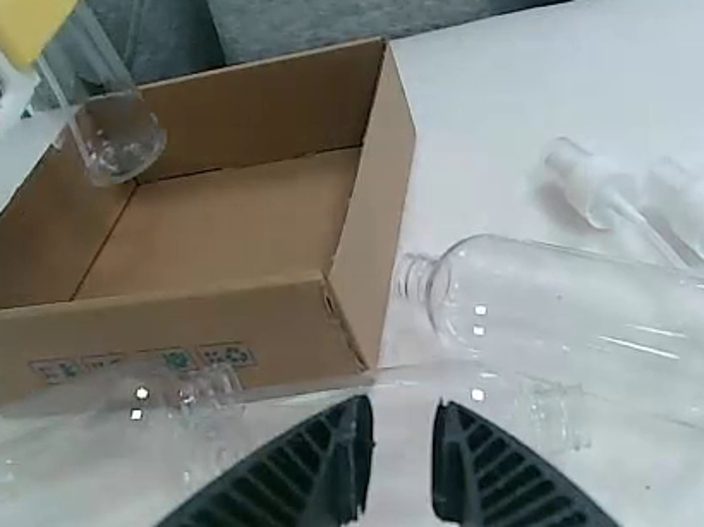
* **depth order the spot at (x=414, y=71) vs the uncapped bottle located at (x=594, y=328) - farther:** the spot at (x=414, y=71)
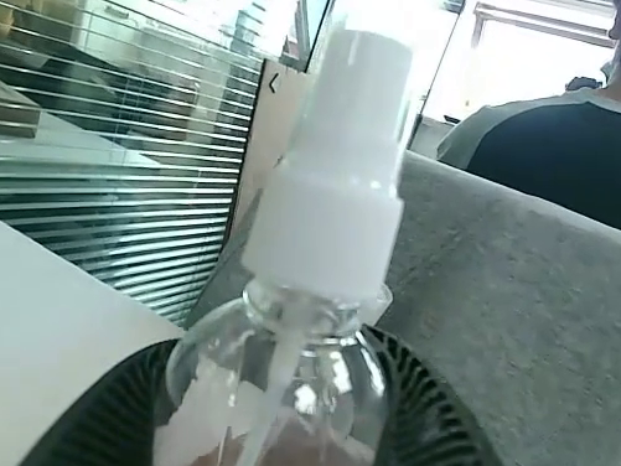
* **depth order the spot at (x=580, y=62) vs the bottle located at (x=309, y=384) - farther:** the spot at (x=580, y=62)
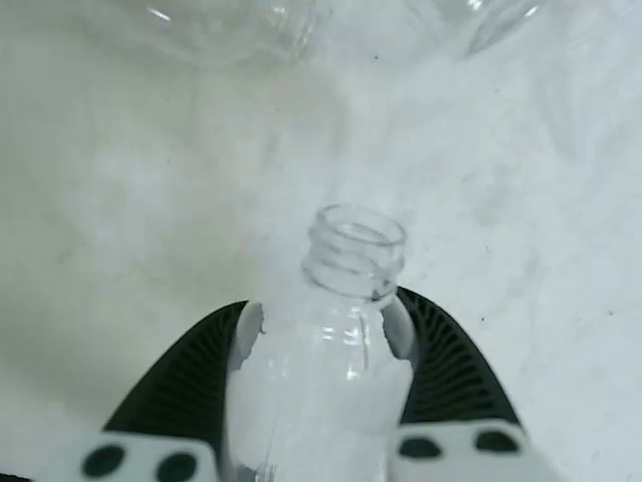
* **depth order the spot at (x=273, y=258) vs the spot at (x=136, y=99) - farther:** the spot at (x=273, y=258)
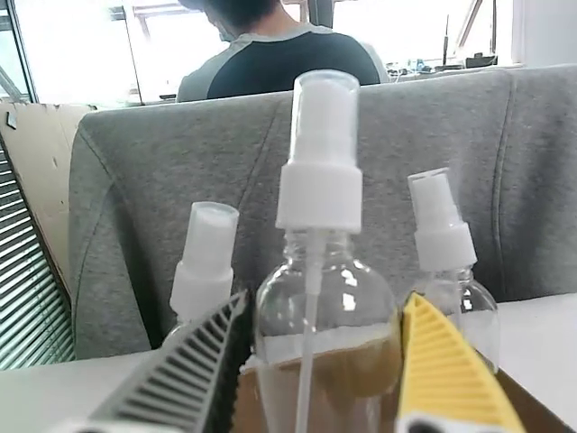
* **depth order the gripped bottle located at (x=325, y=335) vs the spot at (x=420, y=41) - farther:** the spot at (x=420, y=41)
